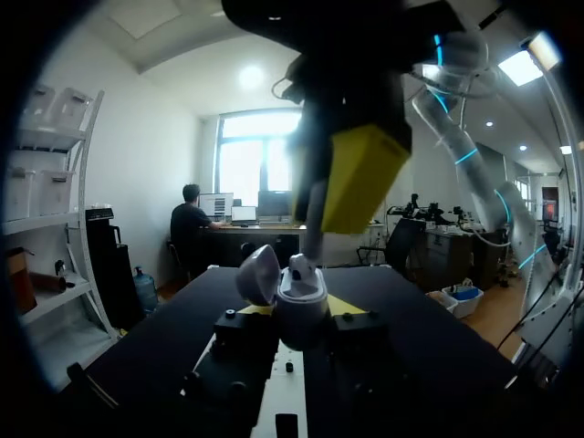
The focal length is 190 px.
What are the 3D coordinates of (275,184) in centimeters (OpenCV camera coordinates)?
(-39.6, -59.4, 291.8)

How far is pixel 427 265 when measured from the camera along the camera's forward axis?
1.606 metres

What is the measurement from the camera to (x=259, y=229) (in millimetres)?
2058

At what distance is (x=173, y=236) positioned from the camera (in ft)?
5.760

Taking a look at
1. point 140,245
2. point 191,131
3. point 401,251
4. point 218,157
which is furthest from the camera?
point 218,157

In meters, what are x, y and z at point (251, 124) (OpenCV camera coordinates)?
(-0.814, -1.629, 2.804)

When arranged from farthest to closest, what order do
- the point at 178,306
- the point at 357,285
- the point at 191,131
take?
the point at 191,131, the point at 357,285, the point at 178,306

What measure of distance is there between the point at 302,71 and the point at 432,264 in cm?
197.2

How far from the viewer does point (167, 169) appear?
203.2 centimetres

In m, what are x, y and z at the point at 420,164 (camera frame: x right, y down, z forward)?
(2.011, -0.985, 2.677)

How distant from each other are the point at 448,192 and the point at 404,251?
246.9 centimetres

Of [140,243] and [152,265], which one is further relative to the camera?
[152,265]

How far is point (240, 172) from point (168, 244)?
169.1 cm

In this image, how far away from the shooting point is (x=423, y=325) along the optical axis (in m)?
0.284

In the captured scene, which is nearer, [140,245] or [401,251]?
[401,251]

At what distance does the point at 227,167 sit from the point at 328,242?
6.629ft

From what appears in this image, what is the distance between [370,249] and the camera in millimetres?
1693

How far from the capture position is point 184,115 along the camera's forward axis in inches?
86.64

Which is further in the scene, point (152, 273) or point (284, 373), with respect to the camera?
point (152, 273)

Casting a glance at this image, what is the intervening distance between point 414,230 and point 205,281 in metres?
1.333

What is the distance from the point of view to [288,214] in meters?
2.555

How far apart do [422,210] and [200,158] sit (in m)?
3.325

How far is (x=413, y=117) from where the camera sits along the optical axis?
2560 mm
